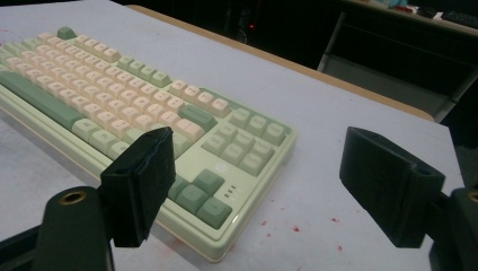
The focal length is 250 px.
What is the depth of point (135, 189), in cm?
6.9
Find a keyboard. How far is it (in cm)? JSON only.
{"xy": [90, 97], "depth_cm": 24.9}
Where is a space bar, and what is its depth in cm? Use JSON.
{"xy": [15, 82], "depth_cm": 24.4}
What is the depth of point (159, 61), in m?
0.402
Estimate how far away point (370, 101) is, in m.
0.419
